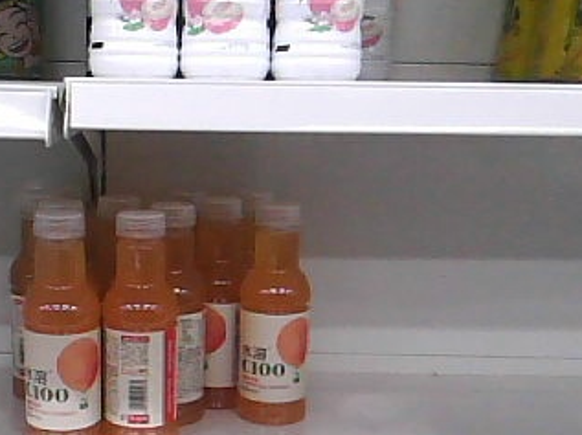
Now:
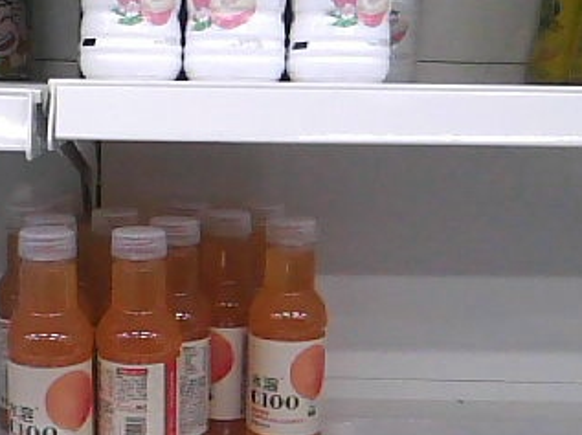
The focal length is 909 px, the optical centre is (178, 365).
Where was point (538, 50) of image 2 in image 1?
[502, 52]
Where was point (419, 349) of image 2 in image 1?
[397, 326]
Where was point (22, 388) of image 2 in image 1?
[37, 353]
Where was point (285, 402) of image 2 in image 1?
[272, 370]
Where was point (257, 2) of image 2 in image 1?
[245, 10]
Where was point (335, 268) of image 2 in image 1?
[317, 251]
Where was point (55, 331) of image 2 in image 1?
[67, 302]
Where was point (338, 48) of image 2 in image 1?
[316, 51]
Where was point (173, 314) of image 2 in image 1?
[171, 289]
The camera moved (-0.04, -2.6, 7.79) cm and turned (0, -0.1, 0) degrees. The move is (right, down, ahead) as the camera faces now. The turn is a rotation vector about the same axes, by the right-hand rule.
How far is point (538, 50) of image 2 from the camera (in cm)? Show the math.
Match in image 1: (502, 52)
Lens distortion: small
Corrected for the turn = (502, 52) rotated by (0, 0.1, 0) degrees = (504, 52)
Disparity in x = 504 - 538 = -34 px
Pixels from centre = 504 - 178 = 326 px
Depth = (focal length * move right - pixels from centre * move ahead) / disparity = (909 * (-0.04) - 326 * 7.79) / (-34) = (-36.36 - 2539.54) / (-34) = -2575.9 / (-34) = 75.8 cm
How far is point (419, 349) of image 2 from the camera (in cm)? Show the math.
Match in image 1: (397, 326)
Lens distortion: small
Corrected for the turn = (397, 326) rotated by (0, 0.1, 0) degrees = (399, 326)
Disparity in y = 326 - 349 = -23 px
Pixels from centre = 326 - 365 = -39 px
Depth = (focal length * move down - pixels from centre * move ahead) / disparity = (909 * (-2.6) - (-39) * 7.79) / (-23) = (-2363.4 - (-303.81)) / (-23) = -2059.59 / (-23) = 89.5 cm
